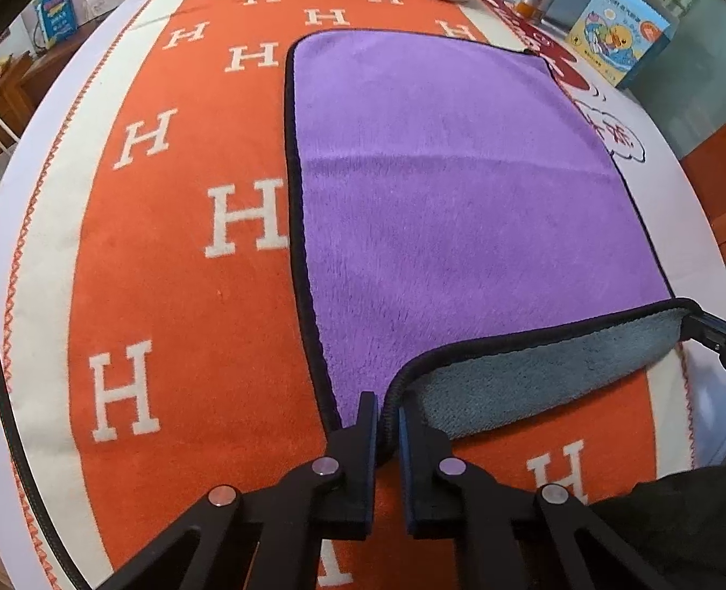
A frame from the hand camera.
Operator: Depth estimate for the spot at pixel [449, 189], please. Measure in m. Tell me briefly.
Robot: The camera is 0.189 m from the spot at pixel [449, 189].
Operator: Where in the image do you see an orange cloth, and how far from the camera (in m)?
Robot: [167, 254], 0.158 m
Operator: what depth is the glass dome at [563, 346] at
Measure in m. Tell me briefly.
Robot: I'd need a view that shows the glass dome, and this one doesn't.
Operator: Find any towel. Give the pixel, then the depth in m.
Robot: [437, 196], 0.186 m
